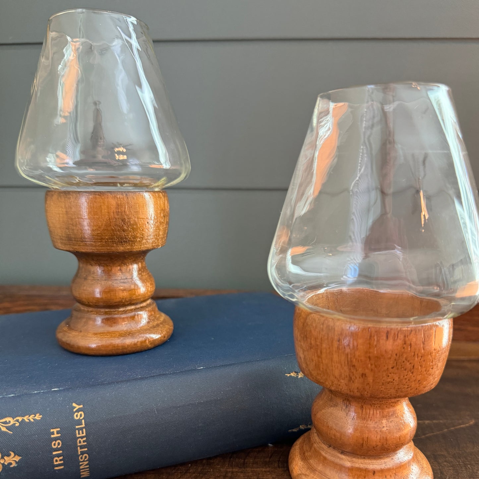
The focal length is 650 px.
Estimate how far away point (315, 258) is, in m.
0.280
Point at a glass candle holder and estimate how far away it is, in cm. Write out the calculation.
Location: (105, 171)
Edges: (93, 11), (119, 353)
Apparent span = √((119 - 93)² + (353 - 11)²) = 343 px
Actual span ≈ 17.0 cm
Distance from the camera = focal length × actual span / apparent span = 650 × 17.0 / 343 = 32.2 cm
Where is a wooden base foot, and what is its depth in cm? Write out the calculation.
Location: (110, 269)
Edges: (104, 191), (119, 353)
Apparent span = √((119 - 104)² + (353 - 191)²) = 163 px
Actual span ≈ 8.2 cm
Distance from the camera = focal length × actual span / apparent span = 650 × 8.2 / 163 = 32.7 cm
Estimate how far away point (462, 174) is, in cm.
25.8
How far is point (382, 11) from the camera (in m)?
0.428
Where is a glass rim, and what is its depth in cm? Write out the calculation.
Location: (385, 85)
Edges: (317, 95), (449, 87)
Apparent span = √((449 - 317)² + (95 - 87)²) = 132 px
Actual span ≈ 5.2 cm
Distance from the camera = focal length × actual span / apparent span = 650 × 5.2 / 132 = 25.6 cm
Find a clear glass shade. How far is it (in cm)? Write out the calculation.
Location: (99, 109)
Edges: (79, 10), (115, 188)
Apparent span = √((115 - 79)² + (188 - 10)²) = 182 px
Actual span ≈ 8.9 cm
Distance from the camera = focal length × actual span / apparent span = 650 × 8.9 / 182 = 31.8 cm
